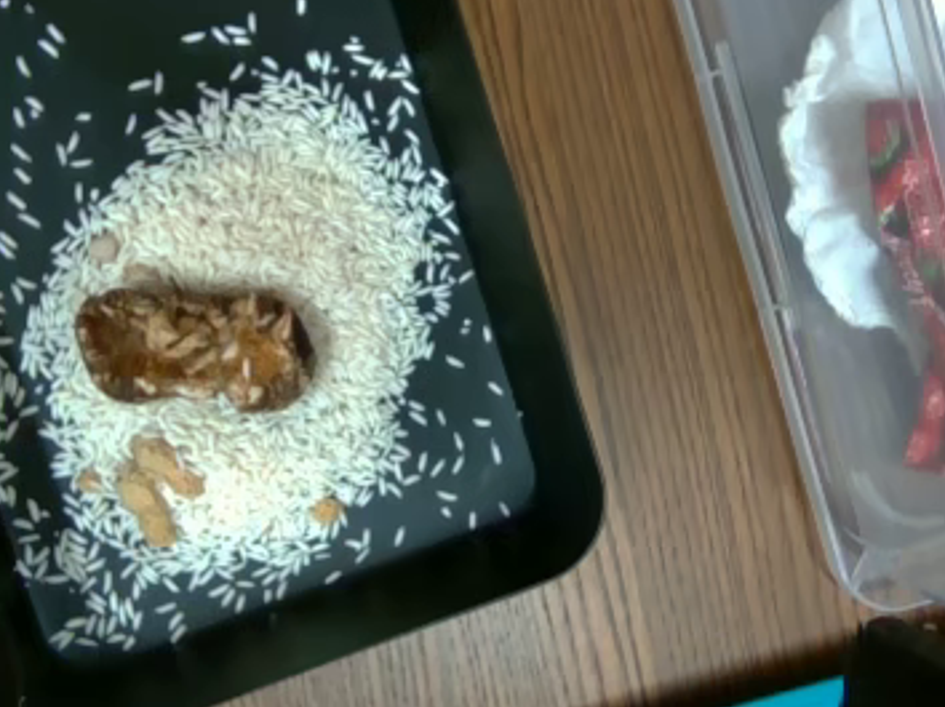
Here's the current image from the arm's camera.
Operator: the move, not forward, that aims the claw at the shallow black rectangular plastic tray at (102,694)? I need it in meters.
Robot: Move the gripper 0.102 metres to the left and 0.142 metres down.
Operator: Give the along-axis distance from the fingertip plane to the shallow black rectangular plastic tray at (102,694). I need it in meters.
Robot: 0.121 metres ahead.
